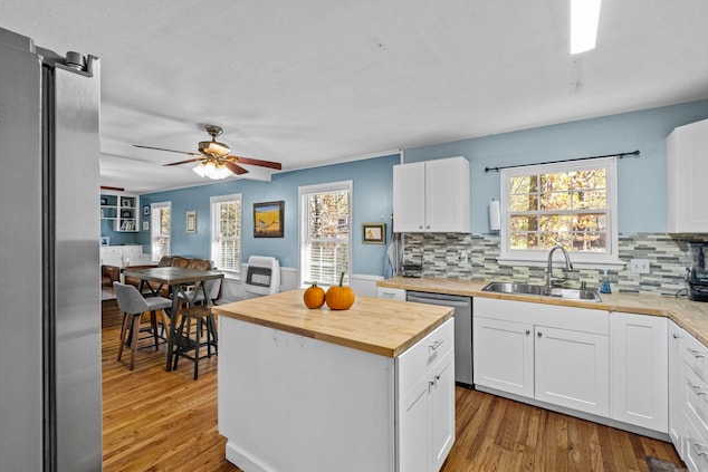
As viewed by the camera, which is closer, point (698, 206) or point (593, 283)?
point (698, 206)

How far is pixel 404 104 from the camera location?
2.71 metres

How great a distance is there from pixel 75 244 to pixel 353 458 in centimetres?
144

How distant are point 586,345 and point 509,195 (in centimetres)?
154

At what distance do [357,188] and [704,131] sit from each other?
3184mm

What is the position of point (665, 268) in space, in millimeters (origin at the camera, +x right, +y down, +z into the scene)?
(2491, 260, 2689)

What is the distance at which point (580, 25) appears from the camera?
1606mm

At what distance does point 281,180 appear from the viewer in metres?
5.35

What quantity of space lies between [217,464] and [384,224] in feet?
9.56

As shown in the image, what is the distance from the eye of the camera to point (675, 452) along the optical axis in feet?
7.11

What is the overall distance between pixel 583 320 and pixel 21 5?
3730 millimetres

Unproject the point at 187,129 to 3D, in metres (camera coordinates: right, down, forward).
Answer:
(-1.65, -1.05, 3.31)

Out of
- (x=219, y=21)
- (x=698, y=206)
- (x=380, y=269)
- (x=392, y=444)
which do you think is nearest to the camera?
(x=392, y=444)

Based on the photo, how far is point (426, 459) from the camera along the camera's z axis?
1.67 meters

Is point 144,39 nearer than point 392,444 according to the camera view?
No

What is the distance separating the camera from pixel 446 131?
3.38 m

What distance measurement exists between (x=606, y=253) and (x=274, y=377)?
9.64 feet

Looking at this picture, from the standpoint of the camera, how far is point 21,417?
49cm

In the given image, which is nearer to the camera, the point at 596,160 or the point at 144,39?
the point at 144,39

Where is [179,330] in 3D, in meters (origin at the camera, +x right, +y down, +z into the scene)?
(-1.85, 1.00, 3.53)

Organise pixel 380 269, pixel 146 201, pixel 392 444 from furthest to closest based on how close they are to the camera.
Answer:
pixel 146 201, pixel 380 269, pixel 392 444

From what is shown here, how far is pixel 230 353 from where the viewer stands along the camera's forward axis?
1.99 m

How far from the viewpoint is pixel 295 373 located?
1.69 metres
